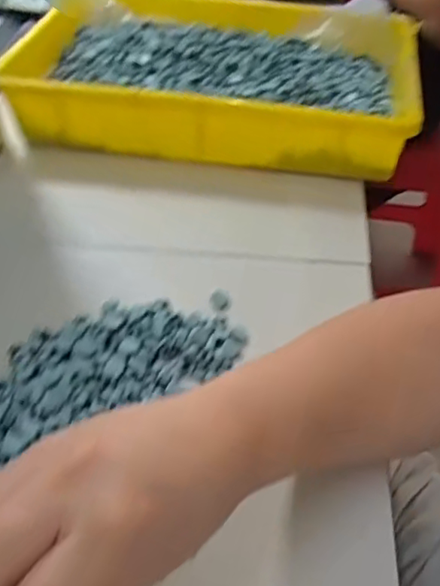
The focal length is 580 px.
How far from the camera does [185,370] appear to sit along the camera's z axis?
0.368m

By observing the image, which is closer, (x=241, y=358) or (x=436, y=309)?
(x=436, y=309)

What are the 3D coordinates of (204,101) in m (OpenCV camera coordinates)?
(-0.010, -0.154, 0.503)

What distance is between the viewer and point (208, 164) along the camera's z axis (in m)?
0.559

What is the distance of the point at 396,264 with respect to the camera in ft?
5.388

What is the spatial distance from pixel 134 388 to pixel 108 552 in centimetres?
18.2

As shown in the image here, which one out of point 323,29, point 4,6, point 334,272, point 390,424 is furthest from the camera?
point 4,6

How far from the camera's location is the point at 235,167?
0.554m

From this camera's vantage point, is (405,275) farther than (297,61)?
Yes

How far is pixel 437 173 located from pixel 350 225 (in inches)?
35.55

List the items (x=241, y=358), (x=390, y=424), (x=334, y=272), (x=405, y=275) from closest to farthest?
1. (x=390, y=424)
2. (x=241, y=358)
3. (x=334, y=272)
4. (x=405, y=275)

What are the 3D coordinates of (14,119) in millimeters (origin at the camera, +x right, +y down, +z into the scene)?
(-184, -154, 574)

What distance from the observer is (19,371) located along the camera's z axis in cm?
36.9

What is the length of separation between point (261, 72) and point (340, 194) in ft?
0.664

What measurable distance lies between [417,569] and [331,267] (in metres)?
0.238

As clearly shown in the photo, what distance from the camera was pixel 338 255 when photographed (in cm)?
45.6

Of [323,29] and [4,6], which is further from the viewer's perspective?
[4,6]

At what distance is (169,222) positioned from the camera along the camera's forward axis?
1.549 feet

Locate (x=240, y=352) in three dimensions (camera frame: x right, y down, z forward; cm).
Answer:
(1.4, 4.0, 38.3)

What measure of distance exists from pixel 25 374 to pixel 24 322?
19.6 centimetres

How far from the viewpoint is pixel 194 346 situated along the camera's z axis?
374 millimetres

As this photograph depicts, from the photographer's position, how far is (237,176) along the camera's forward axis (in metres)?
0.555

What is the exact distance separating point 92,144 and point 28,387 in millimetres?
284
